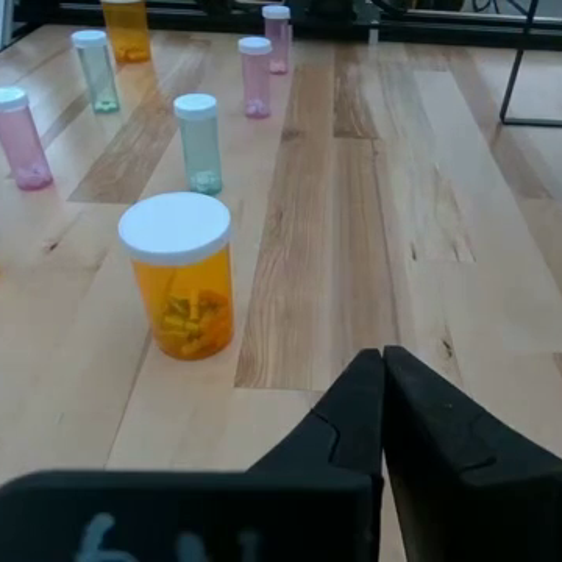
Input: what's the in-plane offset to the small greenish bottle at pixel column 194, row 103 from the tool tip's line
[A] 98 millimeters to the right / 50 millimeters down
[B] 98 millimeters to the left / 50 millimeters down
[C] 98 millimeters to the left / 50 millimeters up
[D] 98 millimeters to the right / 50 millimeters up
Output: C
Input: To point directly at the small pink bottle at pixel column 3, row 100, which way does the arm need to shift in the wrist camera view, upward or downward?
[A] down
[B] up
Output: B
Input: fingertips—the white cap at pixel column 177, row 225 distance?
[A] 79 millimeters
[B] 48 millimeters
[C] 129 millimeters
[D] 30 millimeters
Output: C
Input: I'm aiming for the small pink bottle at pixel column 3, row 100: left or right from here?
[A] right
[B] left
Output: B
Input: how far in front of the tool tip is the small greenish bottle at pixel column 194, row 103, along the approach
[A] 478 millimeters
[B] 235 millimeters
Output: B
